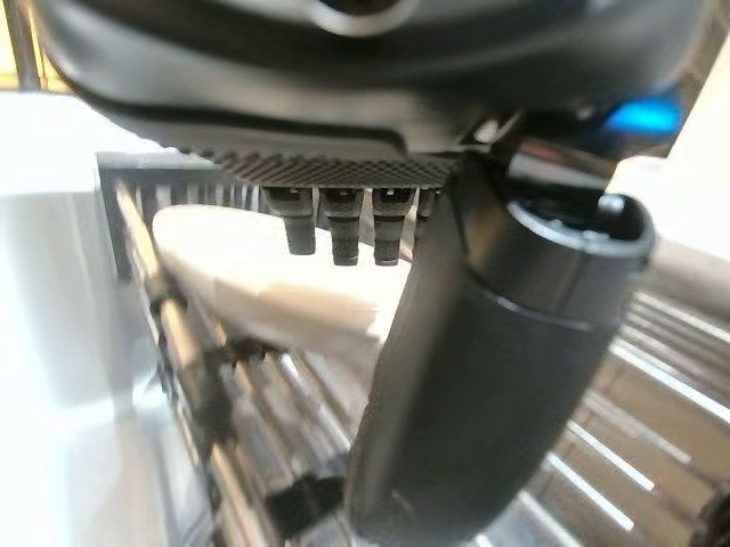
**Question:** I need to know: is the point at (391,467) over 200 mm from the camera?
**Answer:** no

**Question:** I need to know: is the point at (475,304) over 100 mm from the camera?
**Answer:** no

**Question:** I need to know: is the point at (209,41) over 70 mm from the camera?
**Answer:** no

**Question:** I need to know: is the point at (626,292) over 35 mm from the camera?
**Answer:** yes

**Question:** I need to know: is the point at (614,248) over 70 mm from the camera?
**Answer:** no

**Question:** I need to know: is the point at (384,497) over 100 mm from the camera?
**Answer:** no

